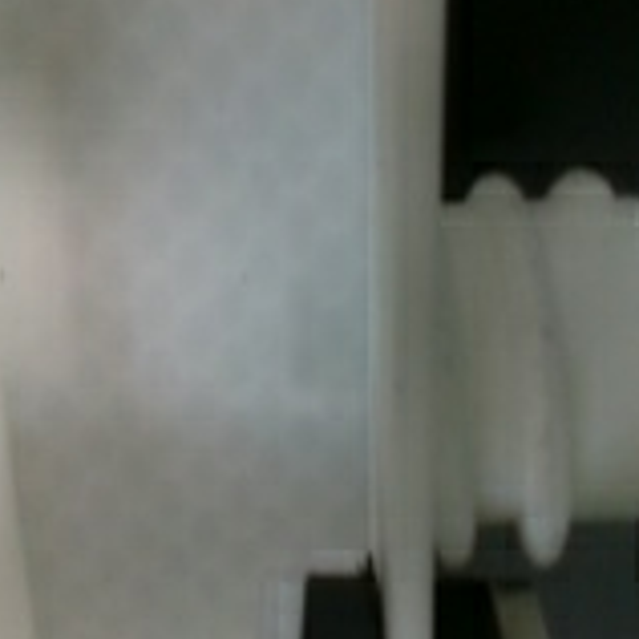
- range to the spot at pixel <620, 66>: 93 millimetres
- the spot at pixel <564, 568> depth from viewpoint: 112 millimetres
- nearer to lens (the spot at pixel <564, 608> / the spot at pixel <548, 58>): The spot at pixel <548, 58>
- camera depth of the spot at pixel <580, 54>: 93 millimetres
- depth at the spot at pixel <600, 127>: 95 millimetres
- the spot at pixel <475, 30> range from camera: 93 millimetres
